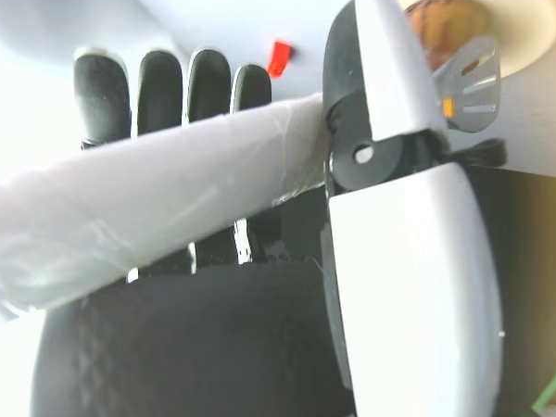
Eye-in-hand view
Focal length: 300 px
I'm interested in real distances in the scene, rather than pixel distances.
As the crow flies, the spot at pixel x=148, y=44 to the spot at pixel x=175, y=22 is 4cm.
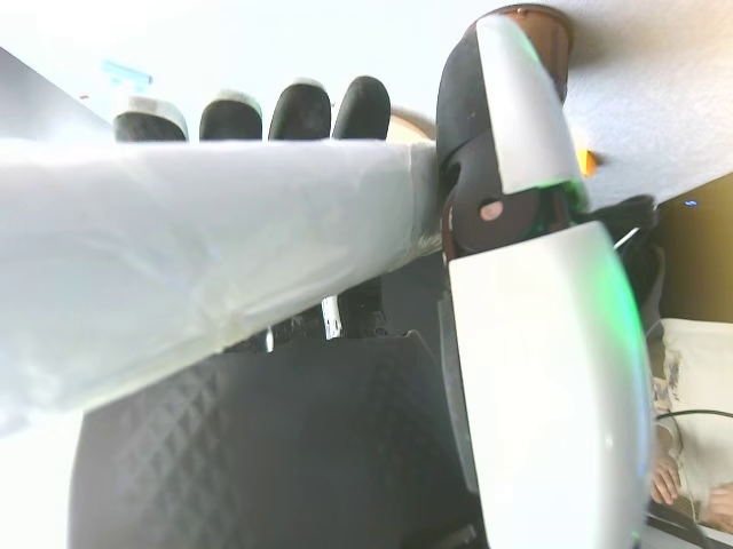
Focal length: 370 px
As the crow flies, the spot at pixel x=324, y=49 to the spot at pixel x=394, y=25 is 5cm.
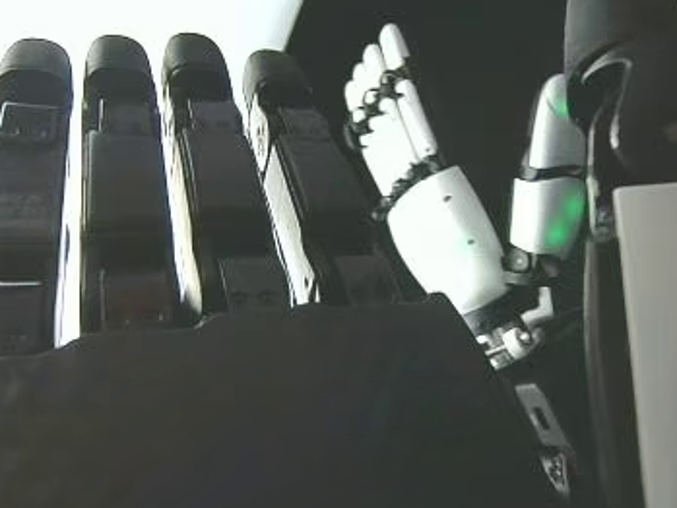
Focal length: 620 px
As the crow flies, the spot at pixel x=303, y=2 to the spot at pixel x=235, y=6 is 10cm.
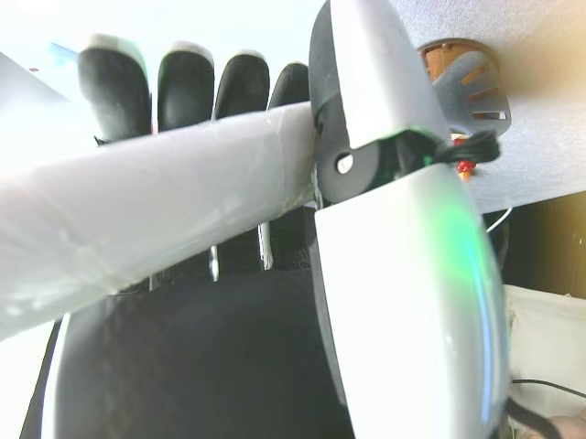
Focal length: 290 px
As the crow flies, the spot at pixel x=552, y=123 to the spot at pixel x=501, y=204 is 22cm.
